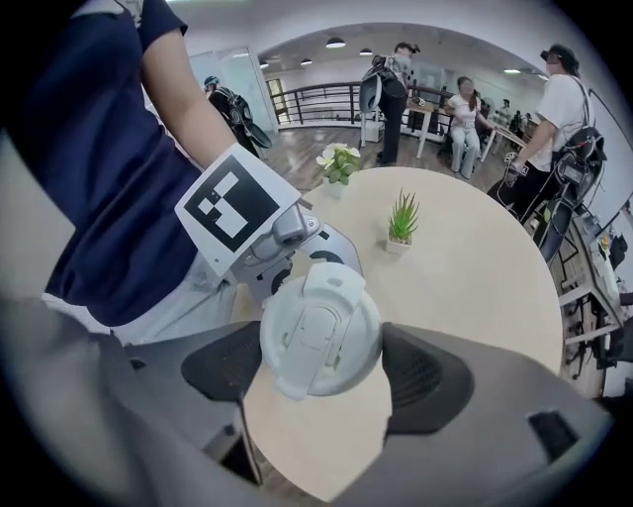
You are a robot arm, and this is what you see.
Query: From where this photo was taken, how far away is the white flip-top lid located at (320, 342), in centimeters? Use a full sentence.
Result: Seen from the camera, the white flip-top lid located at (320, 342) lies at a depth of 7.8cm.
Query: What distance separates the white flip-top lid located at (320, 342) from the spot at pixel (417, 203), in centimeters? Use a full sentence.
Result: A straight line from the white flip-top lid located at (320, 342) to the spot at pixel (417, 203) would be 45.1cm long.
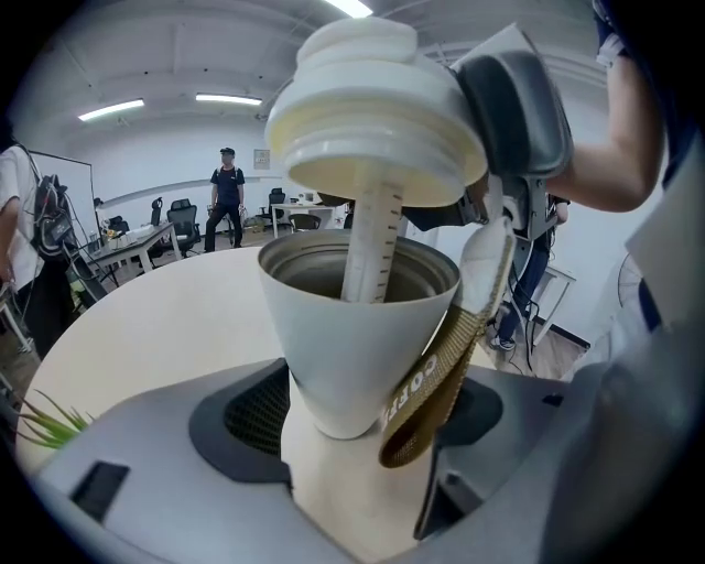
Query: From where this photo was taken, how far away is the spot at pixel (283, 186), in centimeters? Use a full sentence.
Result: Seen from the camera, the spot at pixel (283, 186) lies at a depth of 412.9cm.
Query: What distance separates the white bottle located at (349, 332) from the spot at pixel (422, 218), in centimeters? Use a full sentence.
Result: A straight line from the white bottle located at (349, 332) to the spot at pixel (422, 218) would be 12.8cm long.
